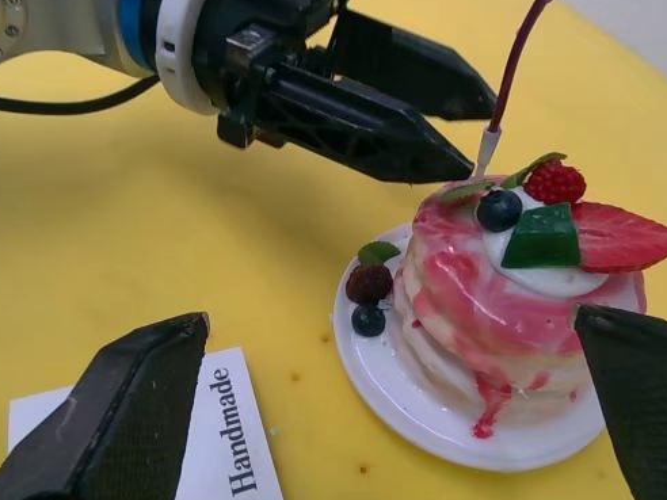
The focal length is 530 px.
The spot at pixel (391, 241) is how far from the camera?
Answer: 24.4 cm.
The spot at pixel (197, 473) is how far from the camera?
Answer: 17.8 cm.
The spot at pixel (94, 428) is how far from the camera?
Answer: 6.2 cm.
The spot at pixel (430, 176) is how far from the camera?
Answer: 18.0 cm.
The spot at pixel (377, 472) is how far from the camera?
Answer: 19.0 cm.
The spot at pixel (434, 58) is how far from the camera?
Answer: 21.1 cm.
